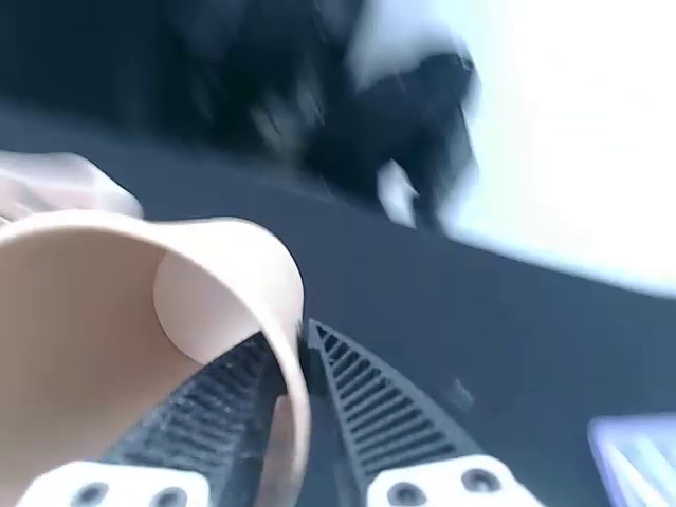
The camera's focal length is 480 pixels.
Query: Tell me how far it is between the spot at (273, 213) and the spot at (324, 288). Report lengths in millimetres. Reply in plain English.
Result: Between the spot at (273, 213) and the spot at (324, 288), the distance is 89 mm.
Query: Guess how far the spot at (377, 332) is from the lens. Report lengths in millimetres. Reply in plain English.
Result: From the lens, the spot at (377, 332) is about 394 mm away.
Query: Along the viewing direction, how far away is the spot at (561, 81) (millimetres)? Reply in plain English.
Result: The camera's distance to the spot at (561, 81) comes out to 731 mm.
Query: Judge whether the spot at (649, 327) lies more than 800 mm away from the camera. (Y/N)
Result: N.
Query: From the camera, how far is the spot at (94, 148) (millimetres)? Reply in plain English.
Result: Measured from the camera, the spot at (94, 148) is 437 mm away.
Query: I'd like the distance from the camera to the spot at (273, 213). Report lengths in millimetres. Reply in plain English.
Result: In camera coordinates, the spot at (273, 213) has a depth of 441 mm.
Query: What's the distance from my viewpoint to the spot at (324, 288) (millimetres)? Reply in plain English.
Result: The spot at (324, 288) is at a depth of 405 mm.
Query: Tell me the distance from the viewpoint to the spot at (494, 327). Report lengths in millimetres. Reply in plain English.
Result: The spot at (494, 327) lies at roughly 418 mm from the camera.
